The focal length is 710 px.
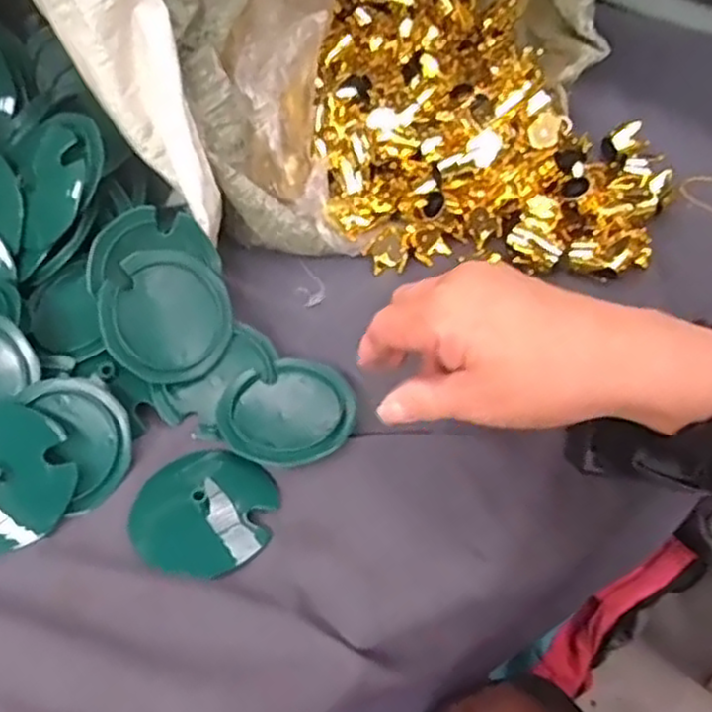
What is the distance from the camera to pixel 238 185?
47.5cm

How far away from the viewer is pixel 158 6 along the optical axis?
1.404 ft

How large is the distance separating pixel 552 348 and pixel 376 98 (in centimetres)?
40.7

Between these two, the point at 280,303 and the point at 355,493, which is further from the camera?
the point at 280,303

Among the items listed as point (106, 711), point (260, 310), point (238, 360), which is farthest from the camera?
point (260, 310)

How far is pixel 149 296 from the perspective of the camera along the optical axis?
0.404m

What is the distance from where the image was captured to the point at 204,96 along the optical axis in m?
0.484

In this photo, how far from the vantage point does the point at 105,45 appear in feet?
1.359

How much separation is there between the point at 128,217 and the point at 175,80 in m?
0.095

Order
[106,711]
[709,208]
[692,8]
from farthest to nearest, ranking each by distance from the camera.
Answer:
[692,8]
[709,208]
[106,711]

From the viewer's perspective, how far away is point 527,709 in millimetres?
368

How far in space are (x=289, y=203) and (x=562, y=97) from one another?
24.3 centimetres

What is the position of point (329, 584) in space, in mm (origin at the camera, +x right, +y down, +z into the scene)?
(-13, 110, 335)

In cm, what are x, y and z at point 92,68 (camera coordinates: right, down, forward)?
(-15.6, -16.9, 42.2)

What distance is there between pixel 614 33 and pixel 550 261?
0.464 meters

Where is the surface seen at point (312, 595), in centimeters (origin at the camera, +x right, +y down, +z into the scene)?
(-2.1, 11.4, 33.0)

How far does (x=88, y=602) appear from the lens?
0.321 m

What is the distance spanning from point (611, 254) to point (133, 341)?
0.299m

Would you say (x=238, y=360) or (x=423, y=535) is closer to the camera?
(x=423, y=535)

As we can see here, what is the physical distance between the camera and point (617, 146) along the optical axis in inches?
22.44

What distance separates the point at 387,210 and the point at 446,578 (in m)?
0.270

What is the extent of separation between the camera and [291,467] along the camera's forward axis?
0.378 m

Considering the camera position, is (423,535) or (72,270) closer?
(423,535)
